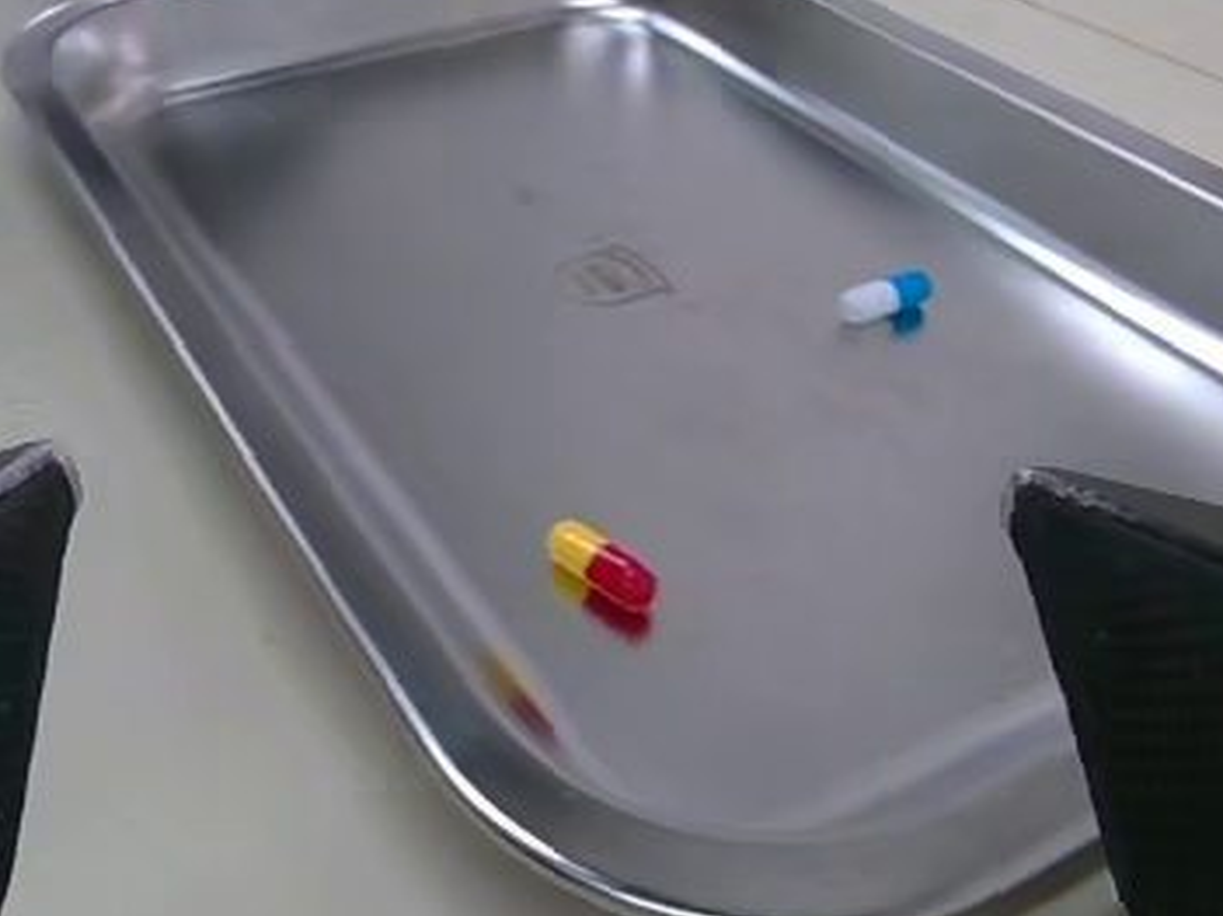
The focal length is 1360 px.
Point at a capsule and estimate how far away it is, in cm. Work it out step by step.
Position in the image: (587, 555)
Opposite edges: (551, 532), (652, 599)
Apparent size = sqrt((652 - 551)^2 + (599 - 532)^2) = 121 px
Physical size: about 2.0 cm
Depth = focal length * physical size / apparent size = 1360 * 2.0 / 121 = 22.5 cm
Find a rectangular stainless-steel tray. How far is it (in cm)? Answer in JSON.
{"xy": [493, 217], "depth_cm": 31.6}
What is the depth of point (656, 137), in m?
0.345
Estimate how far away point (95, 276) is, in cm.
30.2
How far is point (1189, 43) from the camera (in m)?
0.392
